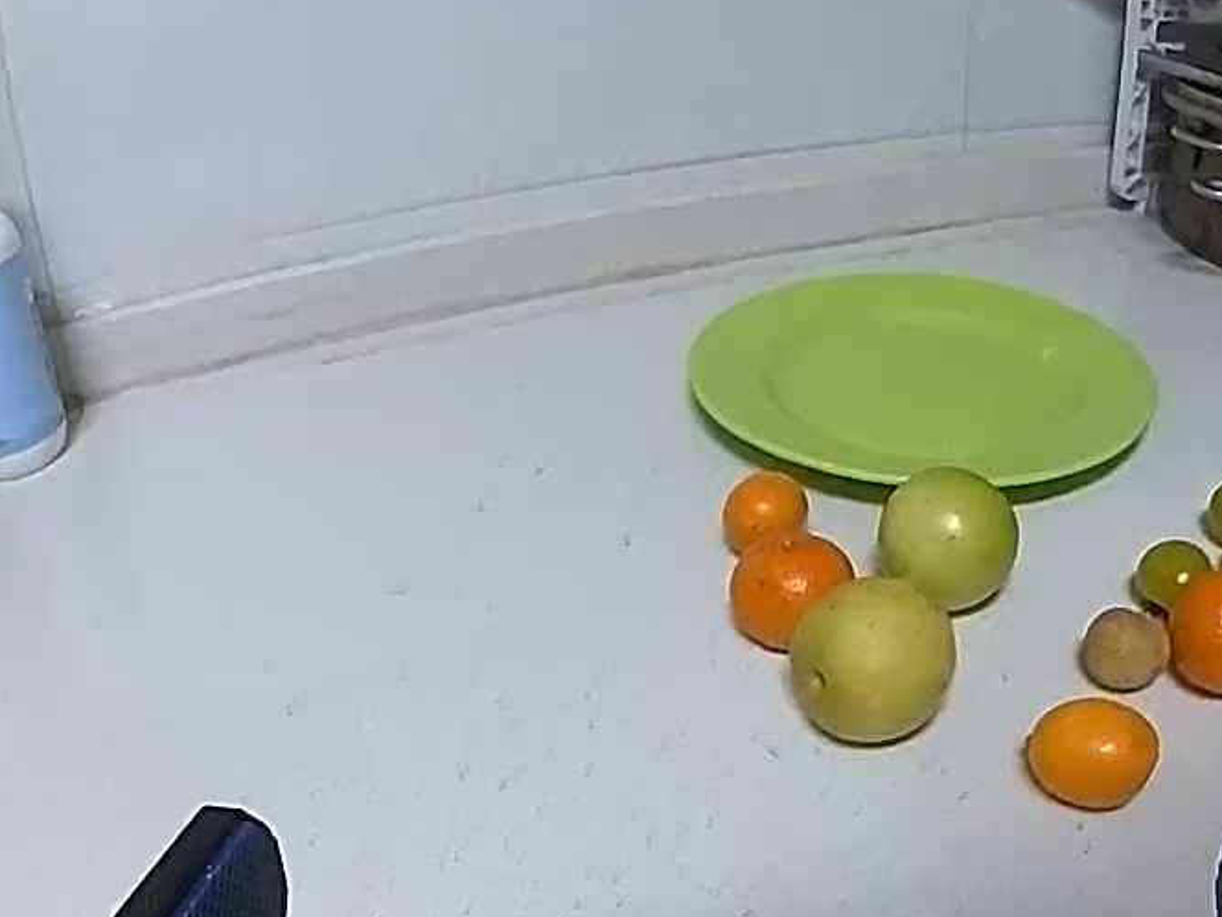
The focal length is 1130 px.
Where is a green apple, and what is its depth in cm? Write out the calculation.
Position in the image: (871, 654)
Opposite edges: (871, 577), (871, 742)
Span in pixels = 742 - 577 = 165 px
Actual span ≈ 5.0 cm
Distance = focal length · actual span / span in pixels = 1130 · 5.0 / 165 = 34.2 cm
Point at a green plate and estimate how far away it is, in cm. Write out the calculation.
Position in the image: (871, 380)
Opposite edges: (690, 370), (1157, 389)
Span in pixels = √((1157 - 690)² + (389 - 370)²) = 467 px
Actual span ≈ 22.2 cm
Distance = focal length · actual span / span in pixels = 1130 · 22.2 / 467 = 53.7 cm
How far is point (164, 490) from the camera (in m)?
0.476
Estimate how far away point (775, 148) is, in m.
0.694
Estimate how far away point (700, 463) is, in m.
0.494
